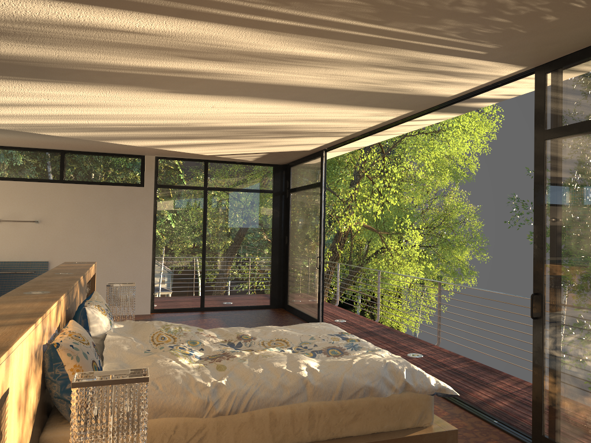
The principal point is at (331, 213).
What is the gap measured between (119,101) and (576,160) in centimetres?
268

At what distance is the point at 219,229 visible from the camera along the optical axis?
8.46m

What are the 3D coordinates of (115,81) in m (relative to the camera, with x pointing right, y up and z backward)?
(-1.05, 0.65, -2.49)

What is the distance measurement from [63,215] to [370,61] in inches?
253

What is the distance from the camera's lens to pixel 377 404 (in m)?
2.80

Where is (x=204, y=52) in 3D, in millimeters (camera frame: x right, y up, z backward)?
(-547, 699, -2205)

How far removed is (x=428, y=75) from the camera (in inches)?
127

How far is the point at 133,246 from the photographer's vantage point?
7873 mm

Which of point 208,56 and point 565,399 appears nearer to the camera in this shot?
point 208,56

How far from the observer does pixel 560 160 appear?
316 cm

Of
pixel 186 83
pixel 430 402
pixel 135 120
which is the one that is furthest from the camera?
pixel 135 120

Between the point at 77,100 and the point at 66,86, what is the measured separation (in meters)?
0.32

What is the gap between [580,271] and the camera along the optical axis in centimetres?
299

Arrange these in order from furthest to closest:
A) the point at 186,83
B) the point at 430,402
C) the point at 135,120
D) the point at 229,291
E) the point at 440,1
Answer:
the point at 229,291 > the point at 135,120 > the point at 430,402 > the point at 186,83 > the point at 440,1

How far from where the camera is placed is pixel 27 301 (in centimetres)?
265

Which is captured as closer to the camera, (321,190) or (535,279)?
(535,279)

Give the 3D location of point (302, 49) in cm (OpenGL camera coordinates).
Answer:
(-13, 75, -235)

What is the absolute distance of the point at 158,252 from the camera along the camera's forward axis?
8103 millimetres

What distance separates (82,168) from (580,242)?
7.09 metres

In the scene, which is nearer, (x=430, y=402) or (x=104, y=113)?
(x=430, y=402)

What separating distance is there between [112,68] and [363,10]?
1.15 meters

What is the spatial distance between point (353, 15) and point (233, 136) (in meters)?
2.99

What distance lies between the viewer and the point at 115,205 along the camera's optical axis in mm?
7793
